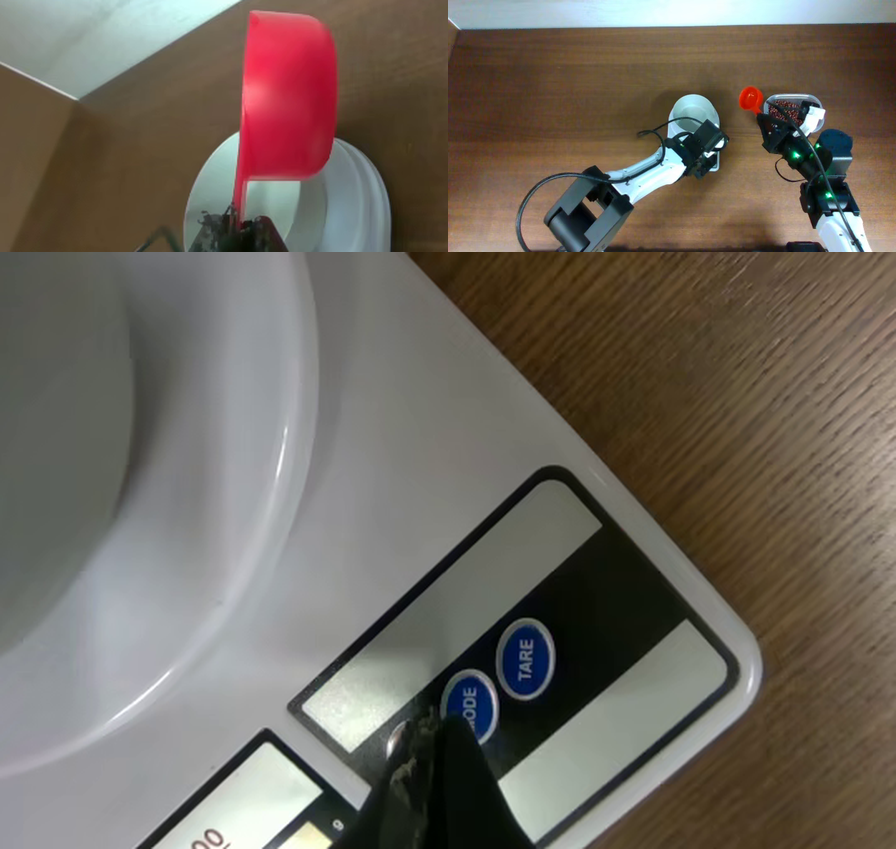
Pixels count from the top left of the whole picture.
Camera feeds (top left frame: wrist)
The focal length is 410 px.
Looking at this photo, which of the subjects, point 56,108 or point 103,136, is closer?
point 103,136

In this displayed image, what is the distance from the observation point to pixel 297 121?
4.08 inches

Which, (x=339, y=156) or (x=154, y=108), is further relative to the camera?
(x=154, y=108)

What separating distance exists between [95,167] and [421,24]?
24.43 inches

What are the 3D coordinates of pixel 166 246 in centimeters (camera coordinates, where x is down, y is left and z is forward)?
(14.1, 6.7, 49.8)

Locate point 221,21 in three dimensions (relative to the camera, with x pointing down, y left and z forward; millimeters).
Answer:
(-173, 4, 659)

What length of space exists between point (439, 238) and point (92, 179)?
630 mm

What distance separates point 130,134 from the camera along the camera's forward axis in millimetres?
726

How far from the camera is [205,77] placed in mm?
612

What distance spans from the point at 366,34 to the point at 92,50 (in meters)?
0.636

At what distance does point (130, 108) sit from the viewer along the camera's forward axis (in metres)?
0.779

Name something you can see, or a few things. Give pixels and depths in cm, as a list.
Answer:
- scoop (287, 101): 10.3 cm

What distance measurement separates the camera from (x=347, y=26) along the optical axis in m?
0.423

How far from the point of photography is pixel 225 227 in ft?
0.285

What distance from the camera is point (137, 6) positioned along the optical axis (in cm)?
71.2

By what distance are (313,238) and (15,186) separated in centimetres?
86.6

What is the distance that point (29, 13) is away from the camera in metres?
0.803
